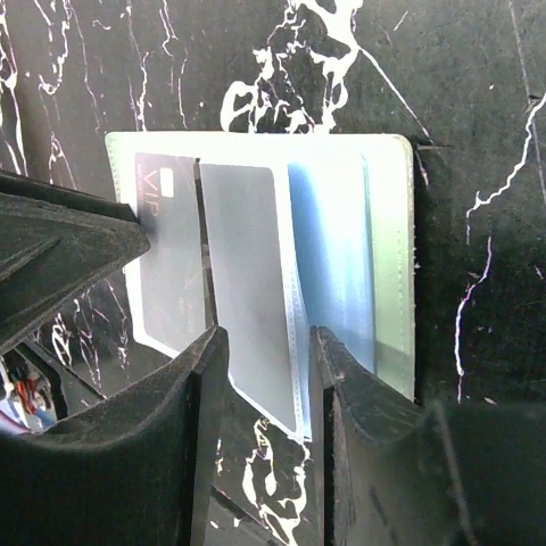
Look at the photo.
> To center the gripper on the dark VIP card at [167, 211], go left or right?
left
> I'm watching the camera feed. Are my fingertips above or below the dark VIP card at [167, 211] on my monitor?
below
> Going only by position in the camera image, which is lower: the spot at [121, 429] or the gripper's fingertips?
the spot at [121, 429]
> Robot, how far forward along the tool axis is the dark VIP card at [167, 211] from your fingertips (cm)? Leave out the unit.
6.6
